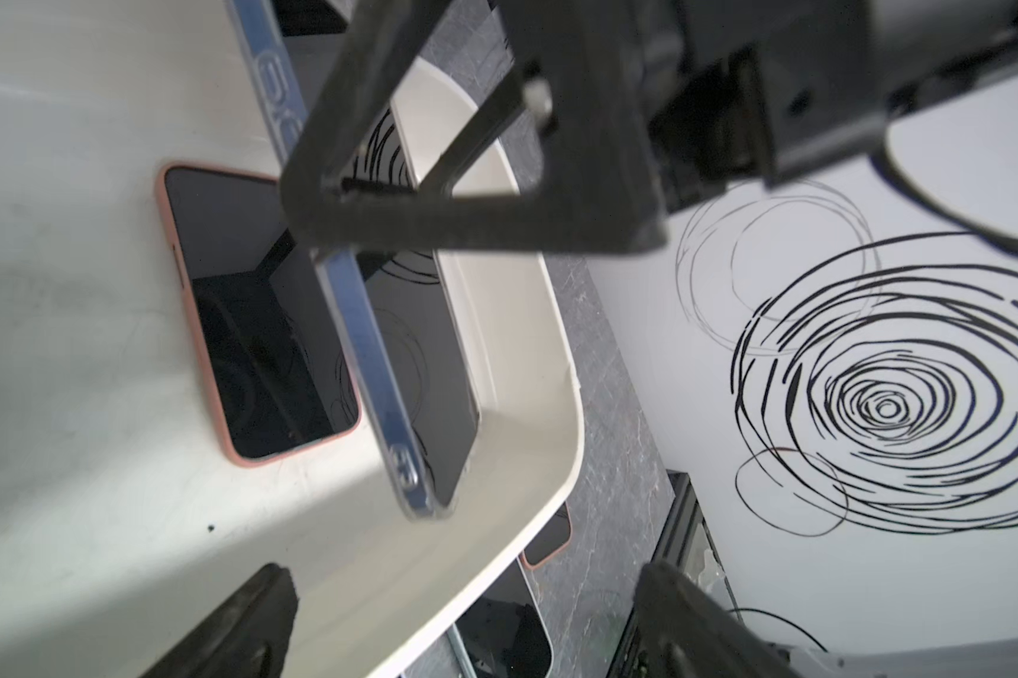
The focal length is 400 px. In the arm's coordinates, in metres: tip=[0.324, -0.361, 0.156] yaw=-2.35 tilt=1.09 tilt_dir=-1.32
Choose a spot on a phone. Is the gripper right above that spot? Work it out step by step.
Phone: at (501, 629)
Where the gripper would land: (255, 554)
Offset right in the picture ≈ 0.169 m
Offset up in the picture ≈ -0.051 m
Picture right, in the arm's axes = (cos(yaw), sin(yaw)) = (cos(-2.35), sin(-2.35)) = (-0.703, -0.711)
Picture up, in the arm's axes = (-sin(yaw), cos(yaw)) = (0.711, -0.703)
Move = offset right × picture right + offset up × picture up = 0.169 × (-0.703, -0.711) + (-0.051) × (0.711, -0.703) = (-0.155, -0.084) m
New position = tip + move = (0.324, -0.361) + (-0.155, -0.084) = (0.169, -0.445) m
Length of the move = √((-0.155)² + (-0.084)²) = 0.176 m
Lined up (within 0.02 m)? 0.176 ≥ 0.02, so no
